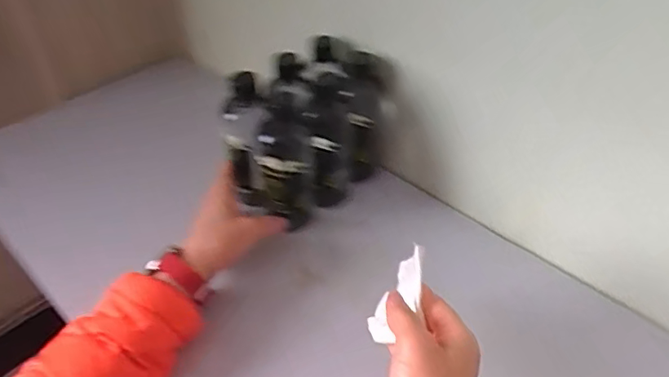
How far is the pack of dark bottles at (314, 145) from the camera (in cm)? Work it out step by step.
Opposite edges: (293, 52), (293, 231)
Physical size ≈ 21.5 cm
Size in the image = 231 - 52 = 179 px
Focal length ≈ 510 px
Depth = focal length * physical size / size in the image = 510 * 21.5 / 179 = 61.3 cm
